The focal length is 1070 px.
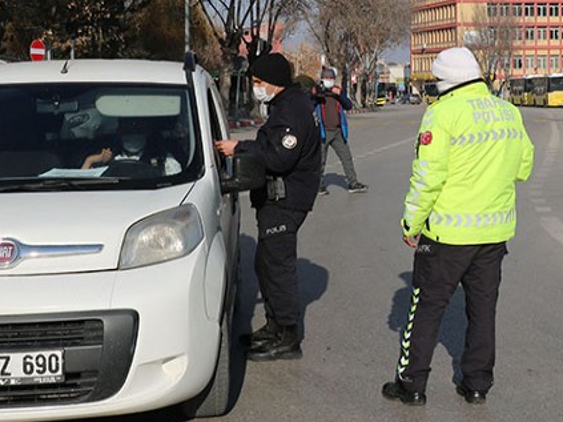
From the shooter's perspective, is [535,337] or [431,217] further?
[535,337]

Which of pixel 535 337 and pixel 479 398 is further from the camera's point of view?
pixel 535 337

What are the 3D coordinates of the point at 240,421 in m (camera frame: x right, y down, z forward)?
(-0.20, 1.01, 5.13)

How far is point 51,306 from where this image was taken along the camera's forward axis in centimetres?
431

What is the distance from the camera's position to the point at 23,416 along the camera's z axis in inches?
174

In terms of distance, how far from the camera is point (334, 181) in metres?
18.3

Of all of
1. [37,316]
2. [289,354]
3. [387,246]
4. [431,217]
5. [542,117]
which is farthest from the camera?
[542,117]

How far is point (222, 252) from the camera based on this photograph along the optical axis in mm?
5128

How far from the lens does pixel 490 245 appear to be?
525 cm

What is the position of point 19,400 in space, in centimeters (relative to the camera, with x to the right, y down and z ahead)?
(-110, 79, 442)

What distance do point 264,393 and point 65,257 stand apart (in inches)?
62.9

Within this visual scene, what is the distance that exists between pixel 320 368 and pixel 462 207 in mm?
1527

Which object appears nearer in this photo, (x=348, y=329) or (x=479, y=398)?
(x=479, y=398)

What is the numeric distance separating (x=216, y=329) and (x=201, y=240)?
1.33ft

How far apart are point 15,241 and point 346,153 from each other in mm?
11712

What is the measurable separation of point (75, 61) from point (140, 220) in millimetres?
2043

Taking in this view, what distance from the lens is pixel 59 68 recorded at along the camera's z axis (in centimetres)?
609

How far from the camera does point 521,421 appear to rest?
5224mm

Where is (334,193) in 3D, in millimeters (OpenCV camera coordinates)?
(815, -265, 16419)

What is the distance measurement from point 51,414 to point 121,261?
2.31 ft

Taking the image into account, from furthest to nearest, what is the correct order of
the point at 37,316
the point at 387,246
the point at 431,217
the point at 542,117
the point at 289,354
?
the point at 542,117 → the point at 387,246 → the point at 289,354 → the point at 431,217 → the point at 37,316

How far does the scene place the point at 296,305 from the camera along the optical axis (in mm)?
6307

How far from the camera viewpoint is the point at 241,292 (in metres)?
8.33
